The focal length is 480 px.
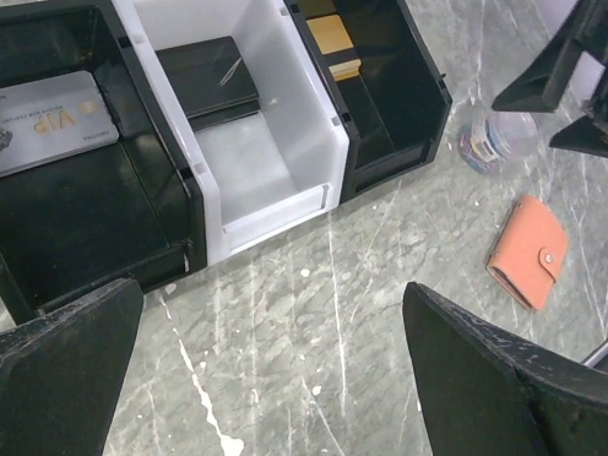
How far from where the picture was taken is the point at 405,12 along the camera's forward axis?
16.20 inches

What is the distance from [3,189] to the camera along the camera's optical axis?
1.010 feet

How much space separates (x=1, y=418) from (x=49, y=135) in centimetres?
29.5

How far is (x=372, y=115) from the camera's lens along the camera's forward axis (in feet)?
1.547

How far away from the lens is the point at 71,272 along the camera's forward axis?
318 millimetres

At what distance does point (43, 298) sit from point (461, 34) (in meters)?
0.514

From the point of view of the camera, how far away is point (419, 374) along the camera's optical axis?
0.428 feet

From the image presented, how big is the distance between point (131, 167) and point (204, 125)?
0.067 meters

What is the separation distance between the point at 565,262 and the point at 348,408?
0.334 metres

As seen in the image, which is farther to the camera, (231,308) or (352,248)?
(352,248)

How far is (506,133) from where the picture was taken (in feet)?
1.563

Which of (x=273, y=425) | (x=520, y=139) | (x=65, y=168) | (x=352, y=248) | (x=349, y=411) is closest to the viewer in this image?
(x=65, y=168)

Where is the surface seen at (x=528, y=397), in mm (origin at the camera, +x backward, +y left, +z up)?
(-74, -35, -26)

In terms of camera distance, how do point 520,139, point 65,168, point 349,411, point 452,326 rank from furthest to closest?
point 520,139
point 349,411
point 65,168
point 452,326

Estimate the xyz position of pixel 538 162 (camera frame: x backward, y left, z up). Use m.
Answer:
(-0.579, -0.280, 0.078)

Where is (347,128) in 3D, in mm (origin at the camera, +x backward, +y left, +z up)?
(-353, -32, 73)

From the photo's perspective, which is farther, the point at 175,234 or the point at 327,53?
the point at 327,53

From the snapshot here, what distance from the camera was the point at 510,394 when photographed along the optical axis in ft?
0.261

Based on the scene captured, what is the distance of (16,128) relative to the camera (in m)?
0.316

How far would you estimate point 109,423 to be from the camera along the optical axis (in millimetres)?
123

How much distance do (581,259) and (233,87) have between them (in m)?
0.457

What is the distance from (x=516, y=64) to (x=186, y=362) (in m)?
0.528

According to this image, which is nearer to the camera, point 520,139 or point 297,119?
point 297,119
